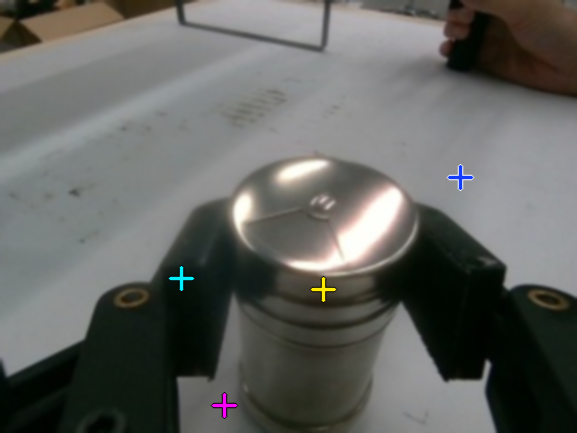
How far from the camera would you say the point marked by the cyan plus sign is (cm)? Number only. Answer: 7.0
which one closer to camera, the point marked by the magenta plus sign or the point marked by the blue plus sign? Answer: point marked by the magenta plus sign
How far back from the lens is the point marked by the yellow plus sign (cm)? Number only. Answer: 6.8
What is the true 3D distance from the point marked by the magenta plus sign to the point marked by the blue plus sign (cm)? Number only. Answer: 18.8
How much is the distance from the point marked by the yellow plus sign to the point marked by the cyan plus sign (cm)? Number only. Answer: 2.6
